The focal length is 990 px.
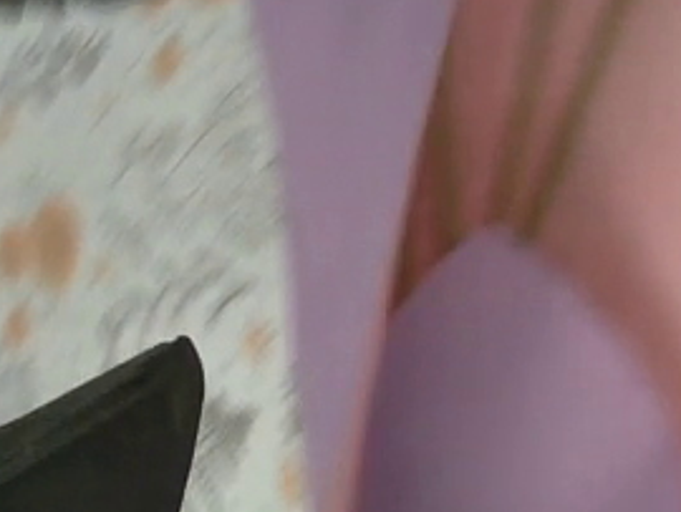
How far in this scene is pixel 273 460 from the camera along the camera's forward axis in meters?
0.40

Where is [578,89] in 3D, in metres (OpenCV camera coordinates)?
(0.075, -0.052, 0.304)

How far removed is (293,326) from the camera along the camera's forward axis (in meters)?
0.39

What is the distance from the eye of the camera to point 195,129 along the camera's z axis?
0.44 meters

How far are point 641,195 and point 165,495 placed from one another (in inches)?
7.65

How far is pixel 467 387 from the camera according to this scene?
0.34 meters

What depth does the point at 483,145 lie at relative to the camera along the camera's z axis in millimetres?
330

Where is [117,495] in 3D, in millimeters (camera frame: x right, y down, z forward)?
(-26, 28, 123)

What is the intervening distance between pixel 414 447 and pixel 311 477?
0.05 m

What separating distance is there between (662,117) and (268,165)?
0.17 metres

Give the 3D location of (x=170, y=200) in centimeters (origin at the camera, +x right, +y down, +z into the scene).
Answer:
(-7.2, -2.4, 44.8)

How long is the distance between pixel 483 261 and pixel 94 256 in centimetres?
22.7

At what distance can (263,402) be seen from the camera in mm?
408

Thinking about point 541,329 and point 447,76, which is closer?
point 541,329

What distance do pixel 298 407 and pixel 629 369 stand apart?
0.476ft

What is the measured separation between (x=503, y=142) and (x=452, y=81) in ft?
0.10

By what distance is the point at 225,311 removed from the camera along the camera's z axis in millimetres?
423

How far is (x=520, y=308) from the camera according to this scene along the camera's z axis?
0.32 m

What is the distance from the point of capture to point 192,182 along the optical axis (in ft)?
1.44
